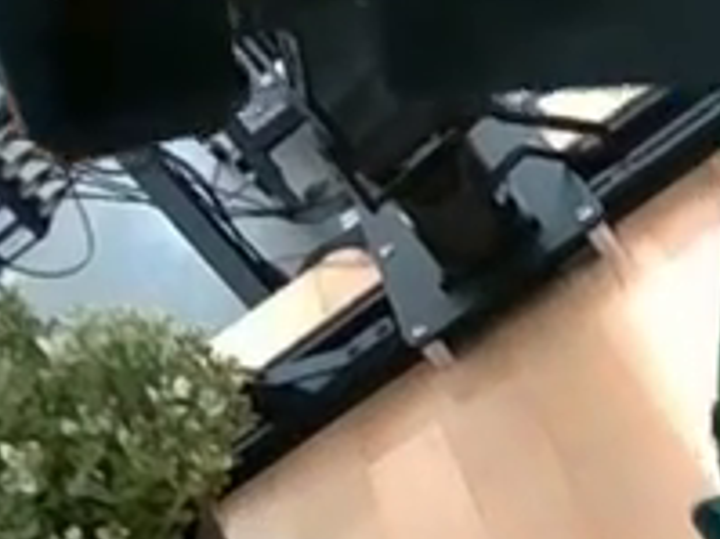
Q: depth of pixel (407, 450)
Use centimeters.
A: 61.3
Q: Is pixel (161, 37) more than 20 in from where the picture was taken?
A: no
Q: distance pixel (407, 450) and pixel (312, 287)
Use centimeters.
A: 21.9
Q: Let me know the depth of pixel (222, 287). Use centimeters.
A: 224.0
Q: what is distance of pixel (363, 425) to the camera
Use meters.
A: 0.655
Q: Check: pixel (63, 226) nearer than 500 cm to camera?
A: yes
